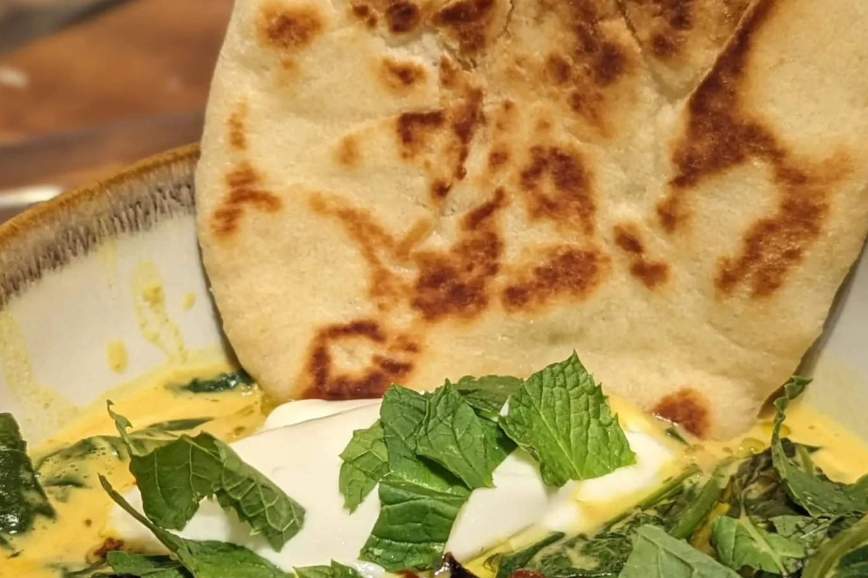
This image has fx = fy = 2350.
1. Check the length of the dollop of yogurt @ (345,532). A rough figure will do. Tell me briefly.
Best guess, 8 centimeters.
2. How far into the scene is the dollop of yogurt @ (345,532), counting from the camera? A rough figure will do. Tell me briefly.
35 centimeters, roughly.
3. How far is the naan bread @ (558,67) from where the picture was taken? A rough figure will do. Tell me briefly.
Looks like 37 centimeters.
